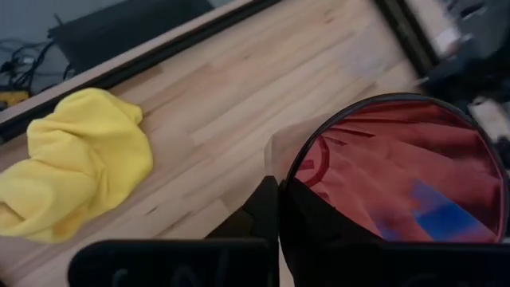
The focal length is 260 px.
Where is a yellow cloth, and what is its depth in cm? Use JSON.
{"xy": [76, 163], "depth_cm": 35.2}
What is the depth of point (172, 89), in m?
0.439
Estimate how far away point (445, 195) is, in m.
0.125
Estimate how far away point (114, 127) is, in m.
0.377
